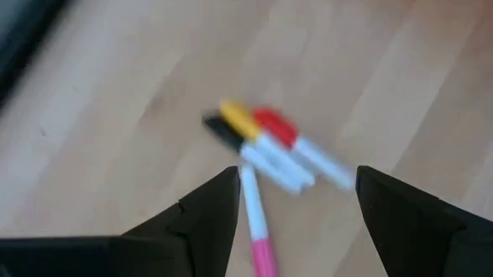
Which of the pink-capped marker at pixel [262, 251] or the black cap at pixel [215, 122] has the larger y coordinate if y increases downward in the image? the pink-capped marker
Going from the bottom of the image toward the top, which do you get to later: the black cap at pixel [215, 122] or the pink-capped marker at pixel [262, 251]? the black cap
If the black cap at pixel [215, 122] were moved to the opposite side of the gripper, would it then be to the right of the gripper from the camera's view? yes
